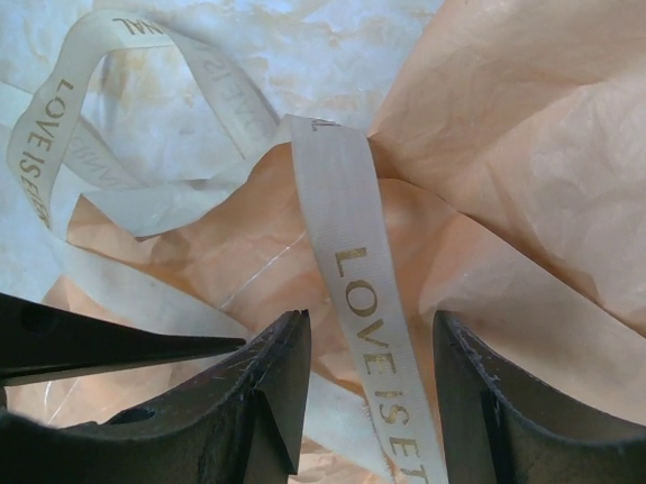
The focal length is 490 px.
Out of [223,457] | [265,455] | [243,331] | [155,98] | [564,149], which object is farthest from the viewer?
[155,98]

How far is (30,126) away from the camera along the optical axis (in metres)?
0.270

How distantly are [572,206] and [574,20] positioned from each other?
0.045 meters

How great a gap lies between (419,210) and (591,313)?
59mm

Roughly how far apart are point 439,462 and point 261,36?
0.676 feet

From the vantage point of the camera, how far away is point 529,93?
12.2 cm

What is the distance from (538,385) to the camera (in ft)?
0.277

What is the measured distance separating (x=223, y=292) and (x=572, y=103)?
144 millimetres

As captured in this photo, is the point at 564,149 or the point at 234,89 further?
the point at 234,89

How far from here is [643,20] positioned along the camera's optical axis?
9.9 cm

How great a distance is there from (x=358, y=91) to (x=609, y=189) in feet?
0.437

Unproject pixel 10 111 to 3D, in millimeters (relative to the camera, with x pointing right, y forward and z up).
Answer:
(-192, 327, 81)

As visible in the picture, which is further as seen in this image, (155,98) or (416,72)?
(155,98)

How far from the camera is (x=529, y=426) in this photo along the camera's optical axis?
62 mm

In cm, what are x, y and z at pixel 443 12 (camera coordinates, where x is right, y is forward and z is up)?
(3.2, 12.6, 6.0)

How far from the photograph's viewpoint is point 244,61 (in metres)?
0.249

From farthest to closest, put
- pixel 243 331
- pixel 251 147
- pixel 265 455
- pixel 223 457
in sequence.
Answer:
pixel 251 147
pixel 243 331
pixel 265 455
pixel 223 457

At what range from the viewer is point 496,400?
7.8cm

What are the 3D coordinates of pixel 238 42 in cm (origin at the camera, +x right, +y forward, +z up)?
(-4.1, 25.0, 9.9)

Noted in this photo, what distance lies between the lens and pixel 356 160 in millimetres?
152

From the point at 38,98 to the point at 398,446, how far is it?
0.252 metres

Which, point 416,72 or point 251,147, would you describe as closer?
point 416,72

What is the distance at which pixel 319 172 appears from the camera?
0.154 meters
